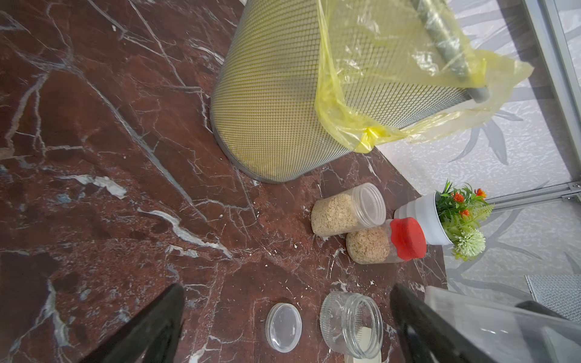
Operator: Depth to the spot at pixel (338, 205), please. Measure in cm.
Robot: Estimated at 34.6 cm.
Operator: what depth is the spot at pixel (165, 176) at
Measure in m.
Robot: About 0.263 m.
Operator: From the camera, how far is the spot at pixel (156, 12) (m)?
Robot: About 0.329 m.
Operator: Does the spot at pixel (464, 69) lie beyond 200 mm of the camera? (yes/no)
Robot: no
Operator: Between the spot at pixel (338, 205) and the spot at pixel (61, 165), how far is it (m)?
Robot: The distance is about 0.350 m.
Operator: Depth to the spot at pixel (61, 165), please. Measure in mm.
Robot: Looks like 208 mm.
